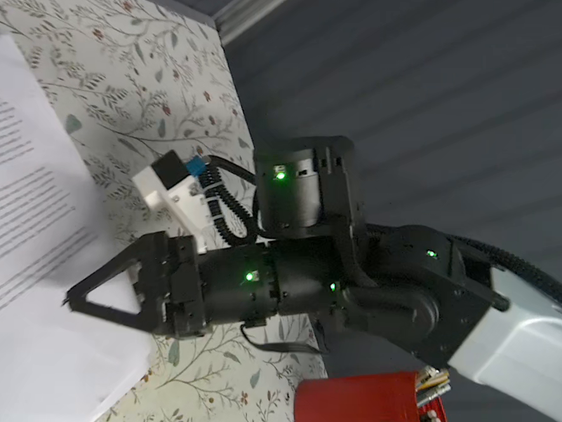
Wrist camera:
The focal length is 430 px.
| true distance the point at (324, 133) to the point at (287, 67) | 130 mm |
| measured distance the point at (73, 170) to the point at (478, 6) | 583 mm |
| depth reading for the point at (99, 217) | 407 mm |
| depth reading for the point at (6, 72) | 354 mm |
